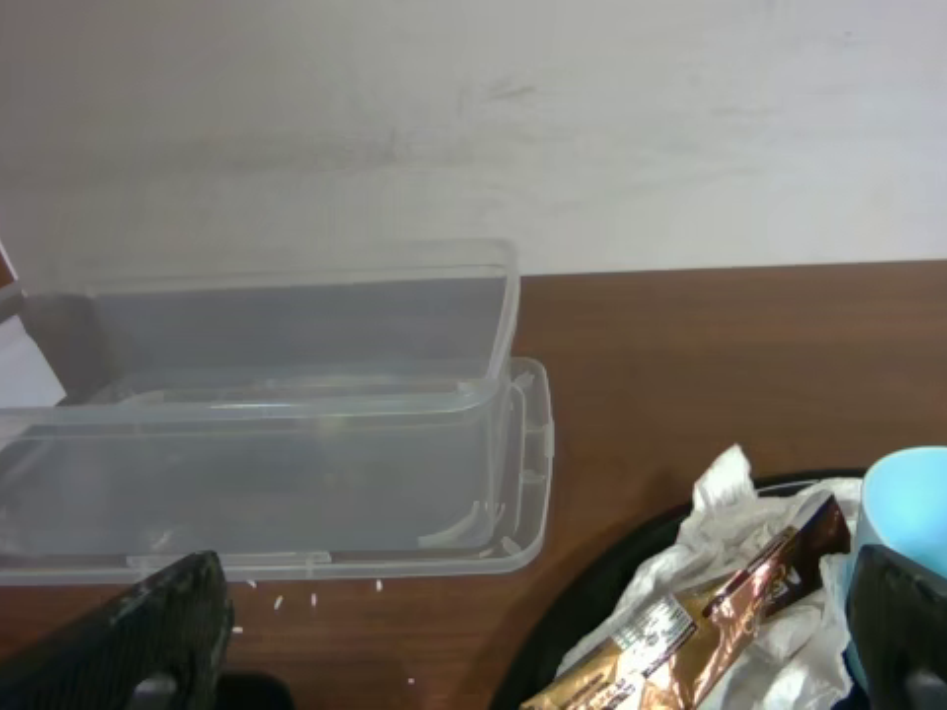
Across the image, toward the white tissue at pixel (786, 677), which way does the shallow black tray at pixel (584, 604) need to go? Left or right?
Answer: right
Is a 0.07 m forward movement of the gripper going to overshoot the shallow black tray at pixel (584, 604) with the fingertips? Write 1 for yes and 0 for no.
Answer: 0
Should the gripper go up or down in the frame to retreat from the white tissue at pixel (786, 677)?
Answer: up
